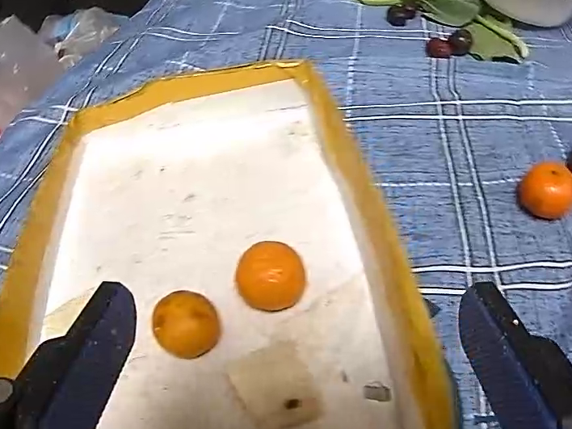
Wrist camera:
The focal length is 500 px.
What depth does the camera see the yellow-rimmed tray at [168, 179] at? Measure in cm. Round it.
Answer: 33 cm
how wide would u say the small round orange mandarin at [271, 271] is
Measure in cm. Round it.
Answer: 3 cm
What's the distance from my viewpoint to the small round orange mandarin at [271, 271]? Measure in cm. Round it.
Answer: 23 cm
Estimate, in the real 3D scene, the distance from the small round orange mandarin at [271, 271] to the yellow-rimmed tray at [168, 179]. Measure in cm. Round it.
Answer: 13 cm
